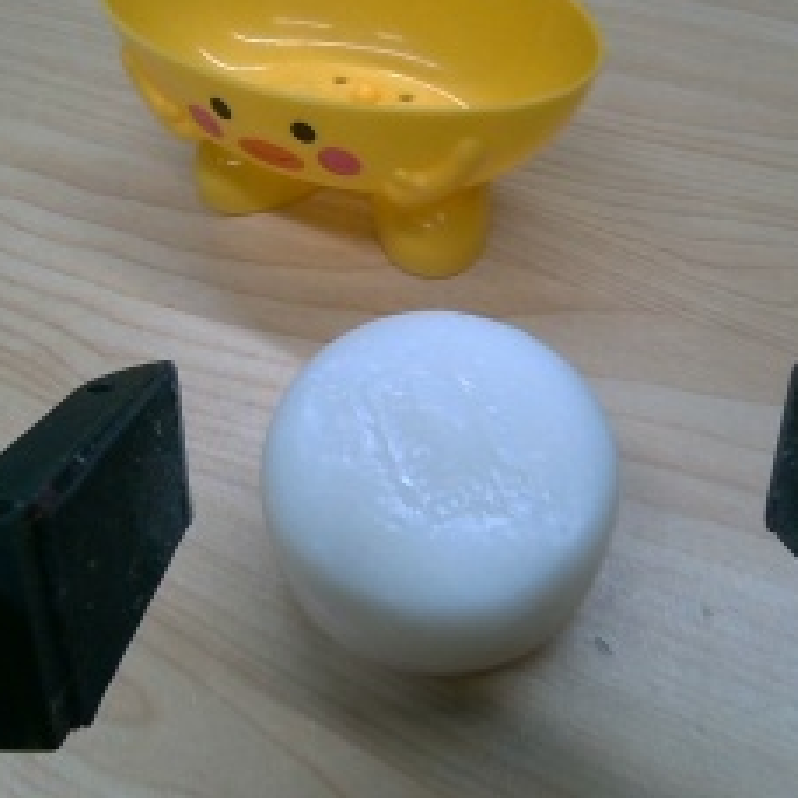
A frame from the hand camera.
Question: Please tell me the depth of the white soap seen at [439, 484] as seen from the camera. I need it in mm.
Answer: 127 mm

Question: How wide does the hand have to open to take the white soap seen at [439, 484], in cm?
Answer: 6.0 cm

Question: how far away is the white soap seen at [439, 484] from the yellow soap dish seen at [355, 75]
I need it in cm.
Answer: 13.7 cm

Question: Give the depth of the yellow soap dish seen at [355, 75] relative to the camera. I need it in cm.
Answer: 21.4 cm

